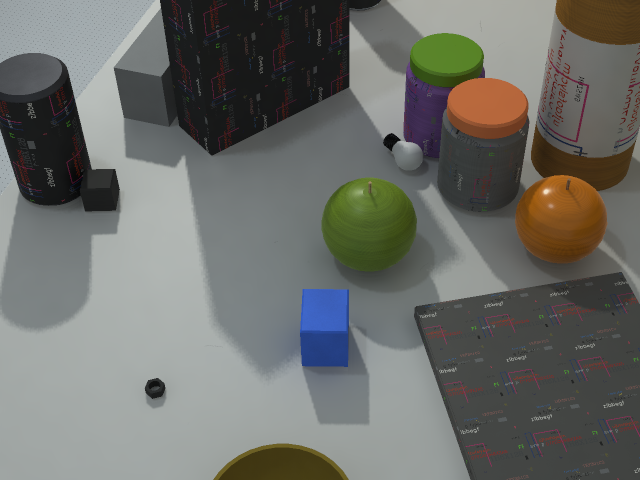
narrower than 1.4 centimetres, the cube at (99, 190)?
no
closest to cam between the nut at (153, 384) and the cube at (99, 190)?
the nut
how far away is the can at (42, 128) from the camera in this shot
I need it in centimetres. No need to be exact. Write numbers in words.
eighty-three centimetres
The bulb at (404, 152) and the cube at (99, 190): distance? I need it in centimetres. No need to be exact. Write numbers in words.
twenty-seven centimetres
